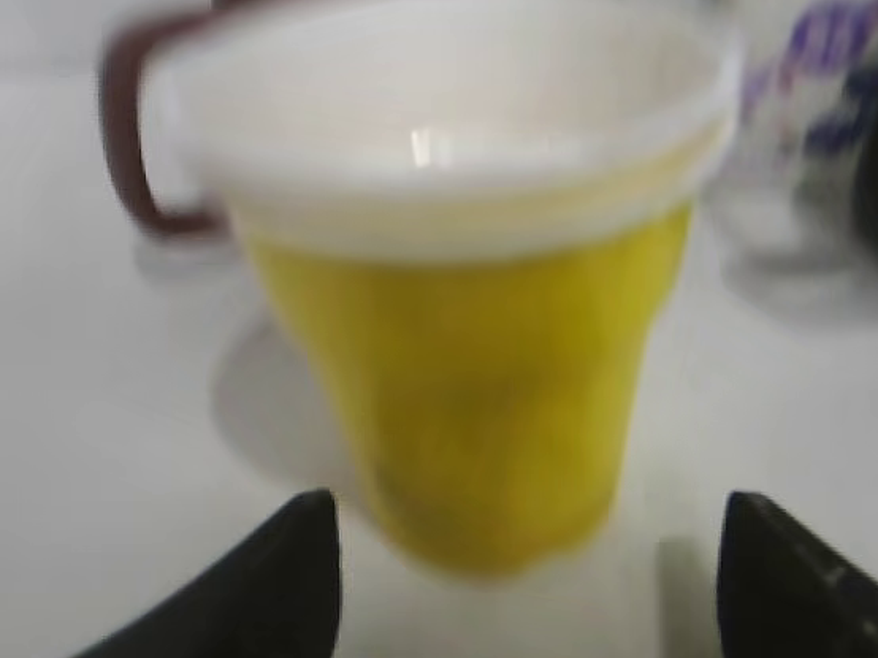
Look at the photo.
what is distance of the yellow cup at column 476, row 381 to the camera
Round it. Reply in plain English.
The camera sees the yellow cup at column 476, row 381 at a depth of 0.10 m.
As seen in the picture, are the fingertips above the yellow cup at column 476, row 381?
No.
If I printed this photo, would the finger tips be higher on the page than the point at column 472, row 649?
Yes.
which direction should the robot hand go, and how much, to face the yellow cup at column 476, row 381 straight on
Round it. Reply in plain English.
The planar move that aligns the end effector with the yellow cup at column 476, row 381 is 0.01 m left and 0.04 m up.
